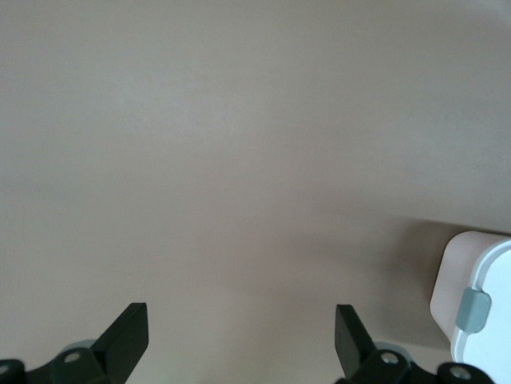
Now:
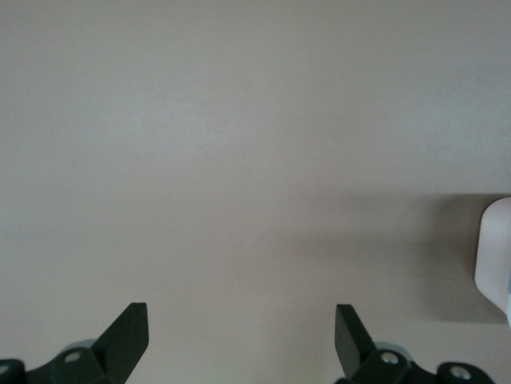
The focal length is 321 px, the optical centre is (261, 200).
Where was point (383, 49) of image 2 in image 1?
[376, 67]
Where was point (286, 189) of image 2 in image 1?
[260, 191]
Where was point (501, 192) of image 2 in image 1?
[468, 224]
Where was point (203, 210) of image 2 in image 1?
[174, 200]
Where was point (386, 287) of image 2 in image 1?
[345, 301]
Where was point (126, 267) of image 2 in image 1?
[90, 245]
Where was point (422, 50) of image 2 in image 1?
[414, 74]
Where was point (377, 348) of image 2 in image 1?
on the gripper
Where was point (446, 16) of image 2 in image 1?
[442, 43]
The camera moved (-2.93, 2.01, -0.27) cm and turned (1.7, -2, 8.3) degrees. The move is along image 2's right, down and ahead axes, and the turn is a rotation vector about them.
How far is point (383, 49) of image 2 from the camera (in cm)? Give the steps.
Match in image 1: (376, 67)
Lens distortion: small
Without the rotation = (376, 67) rotated by (-1.7, 2, -8.3) degrees = (367, 61)
Shift in x = 367 − 383 = -16 px
Pixels from centre = 367 − 261 = 106 px
Depth = (focal length × move right − pixels from centre × move ahead) / shift = (321 × (-2.93) − 106 × (-0.27)) / (-16) = (-940.53 − (-28.62)) / (-16) = -911.91 / (-16) = 57.0 cm
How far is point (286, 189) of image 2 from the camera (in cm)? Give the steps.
Match in image 1: (260, 191)
Lens distortion: small
Without the rotation = (260, 191) rotated by (-1.7, 2, -8.3) degrees = (271, 200)
Shift in x = 271 − 286 = -15 px
Pixels from centre = 271 − 261 = 10 px
Depth = (focal length × move right − pixels from centre × move ahead) / shift = (321 × (-2.93) − 10 × (-0.27)) / (-15) = (-940.53 − (-2.7)) / (-15) = -937.83 / (-15) = 62.5 cm
